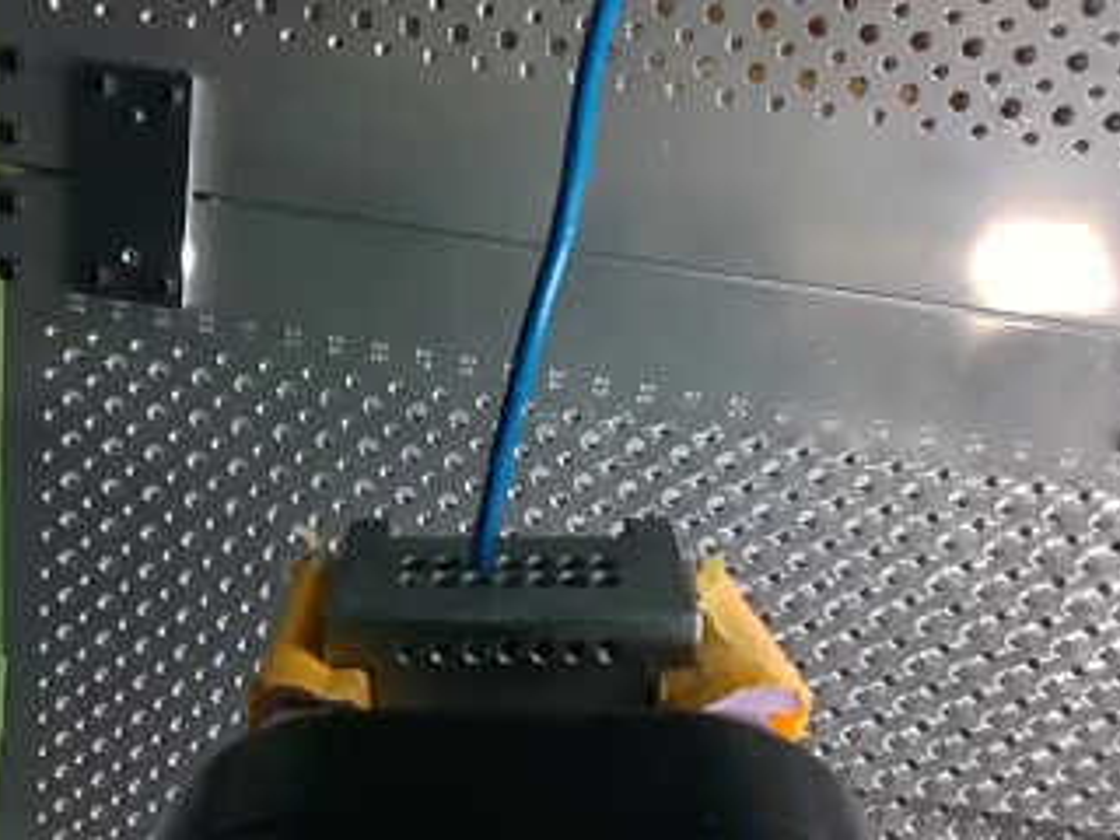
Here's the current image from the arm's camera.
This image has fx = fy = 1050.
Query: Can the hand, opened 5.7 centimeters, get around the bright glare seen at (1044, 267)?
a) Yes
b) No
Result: a) Yes
